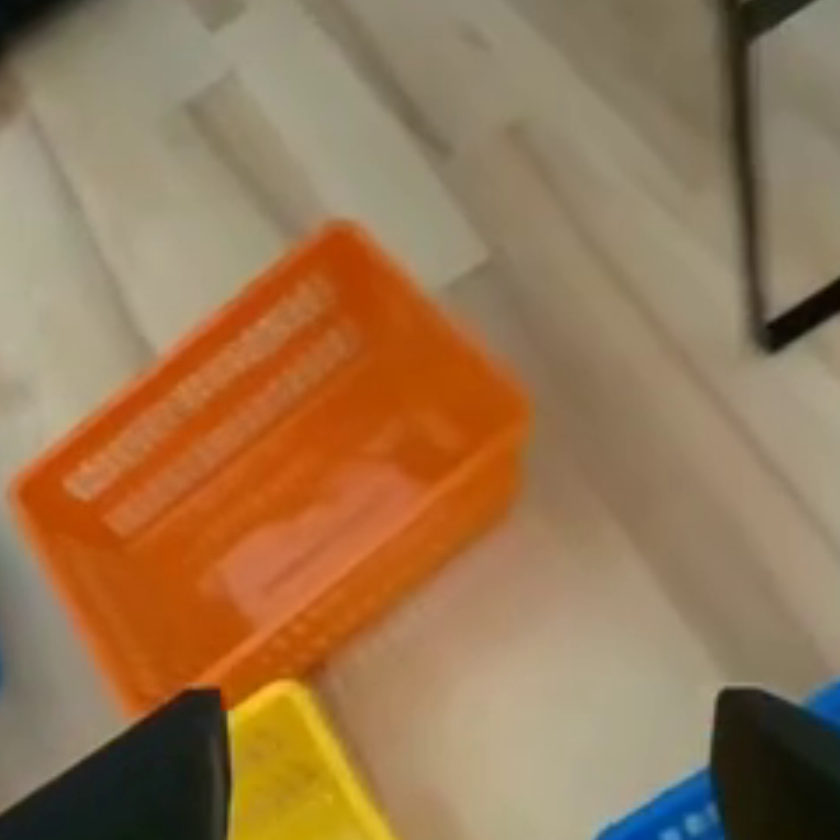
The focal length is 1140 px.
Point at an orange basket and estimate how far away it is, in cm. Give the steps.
Location: (285, 498)
Edge pixels: (166, 357), (380, 616)
Size in pixels = sqrt((380 - 166)^2 + (616 - 357)^2) = 336 px
Actual size ≈ 11.6 cm
Depth = focal length * actual size / size in pixels = 1140 * 11.6 / 336 = 39.4 cm
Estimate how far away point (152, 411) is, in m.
0.399
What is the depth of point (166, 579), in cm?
42.4
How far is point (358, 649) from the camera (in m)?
0.388
